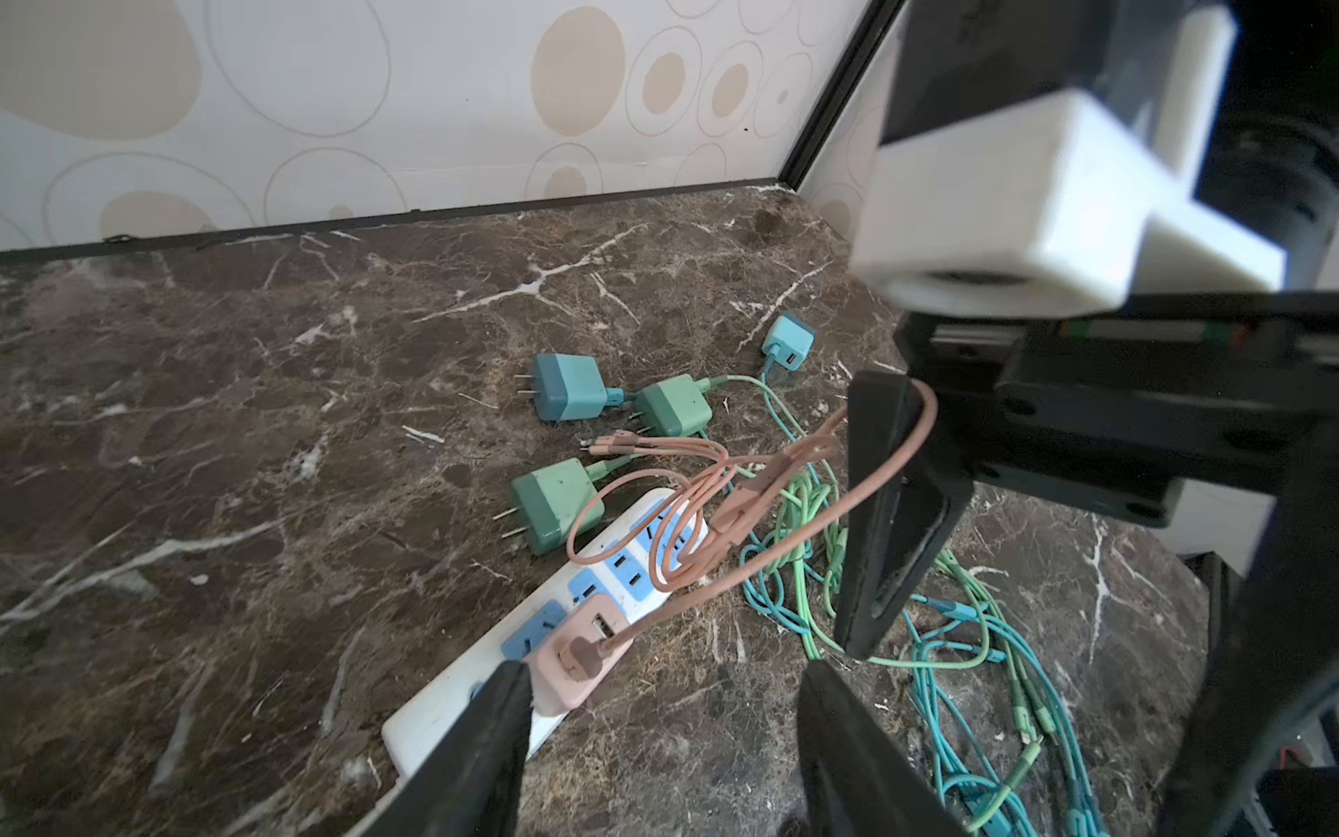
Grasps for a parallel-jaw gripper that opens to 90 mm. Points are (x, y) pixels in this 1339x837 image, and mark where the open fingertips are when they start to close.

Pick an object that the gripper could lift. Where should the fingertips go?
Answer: [[512, 418], [606, 370]]

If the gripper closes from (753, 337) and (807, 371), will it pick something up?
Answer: Yes

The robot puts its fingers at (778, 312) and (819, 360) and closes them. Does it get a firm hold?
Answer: No

